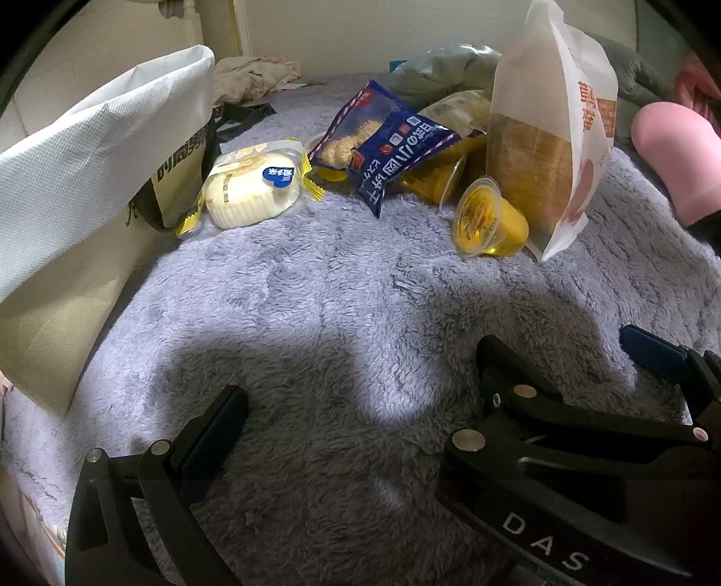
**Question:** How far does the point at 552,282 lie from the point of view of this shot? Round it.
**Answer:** 13 cm

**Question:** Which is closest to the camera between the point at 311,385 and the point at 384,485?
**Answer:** the point at 384,485

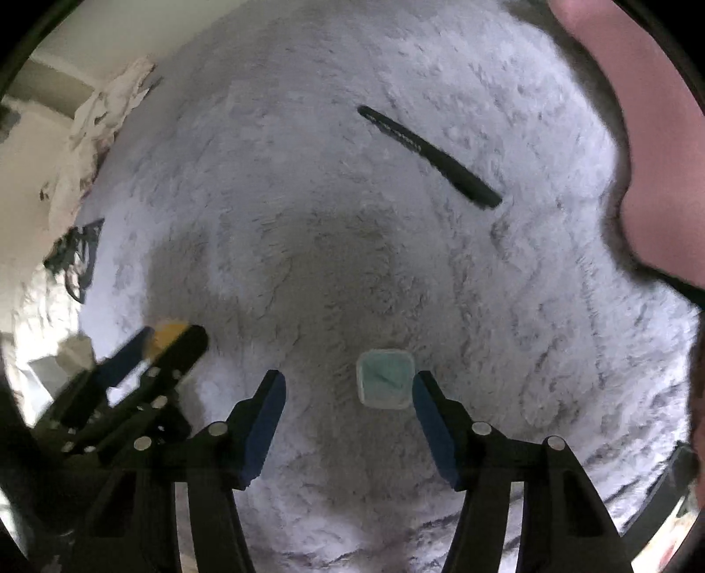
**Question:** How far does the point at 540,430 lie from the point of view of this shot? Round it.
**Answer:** 13 cm

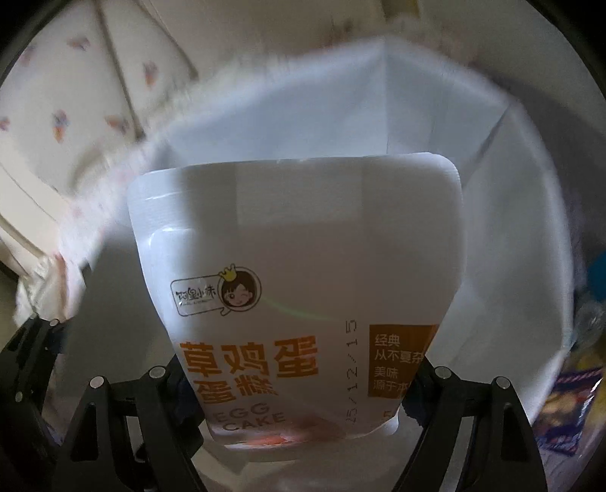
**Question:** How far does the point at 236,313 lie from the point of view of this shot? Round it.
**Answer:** 7 cm

